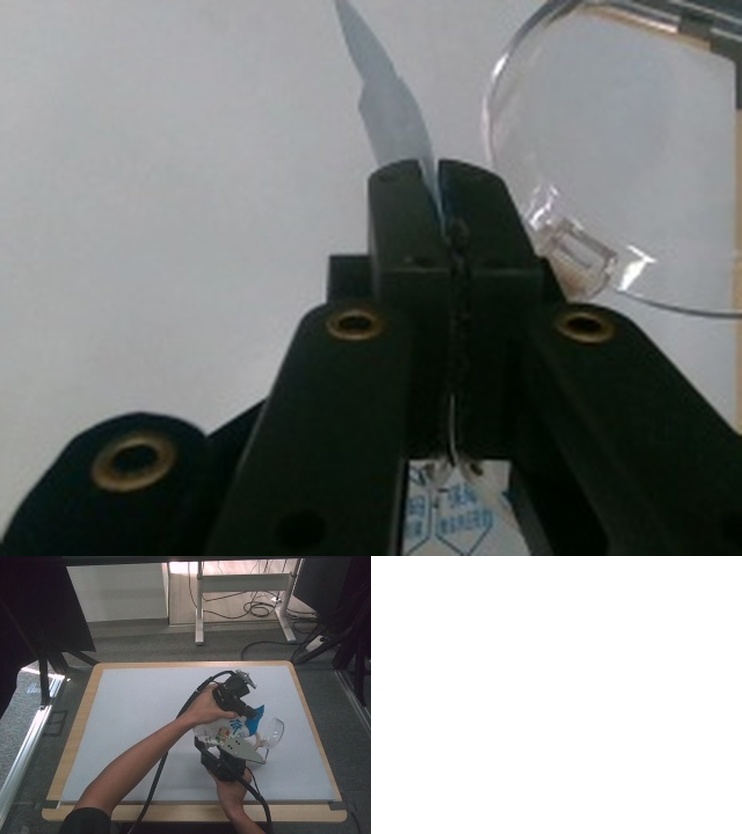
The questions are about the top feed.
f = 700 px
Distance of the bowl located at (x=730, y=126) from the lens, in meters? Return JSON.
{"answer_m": 0.324}
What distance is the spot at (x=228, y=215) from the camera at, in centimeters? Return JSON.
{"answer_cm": 26.6}
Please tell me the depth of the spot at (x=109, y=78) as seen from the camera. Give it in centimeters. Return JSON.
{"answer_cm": 27.6}
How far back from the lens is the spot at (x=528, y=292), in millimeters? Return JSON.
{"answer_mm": 88}
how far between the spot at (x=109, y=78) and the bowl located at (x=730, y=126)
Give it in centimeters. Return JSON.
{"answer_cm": 28.1}
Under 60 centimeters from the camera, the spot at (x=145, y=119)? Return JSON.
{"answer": true}
